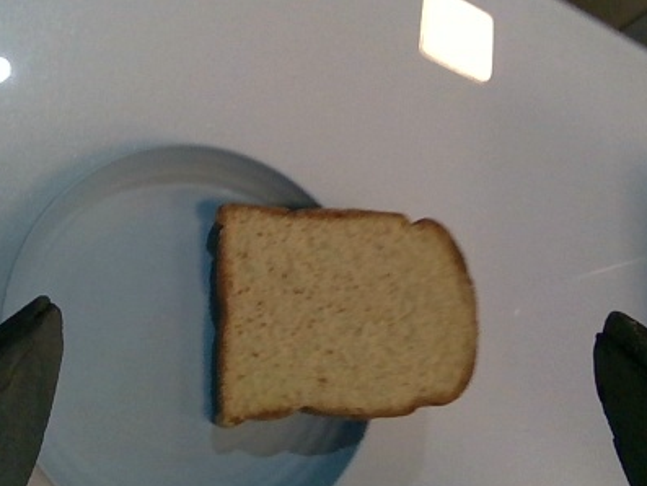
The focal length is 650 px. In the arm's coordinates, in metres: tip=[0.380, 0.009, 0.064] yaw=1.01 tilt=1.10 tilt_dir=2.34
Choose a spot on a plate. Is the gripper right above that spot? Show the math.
Plate: pixel (113, 344)
Spot straight below the gripper: (55, 470)
Offset right in the image ≈ 0.021 m
Offset up in the image ≈ 0.061 m
Image right, in the arm's axes = (cos(yaw), sin(yaw)) = (cos(1.01), sin(1.01)) = (0.532, 0.847)
Image up, in the arm's axes = (-sin(yaw), cos(yaw)) = (-0.847, 0.532)
Move = offset right * image right + offset up * image up = 0.021 * (0.532, 0.847) + 0.061 * (-0.847, 0.532) = (-0.040, 0.050) m
New position = tip + move = (0.380, 0.009) + (-0.040, 0.050) = (0.340, 0.059) m
Distance to move = sqrt((-0.040)^2 + 0.050^2) = 0.064 m
Lined up (within 0.02 m)? 0.064 >= 0.02, so no
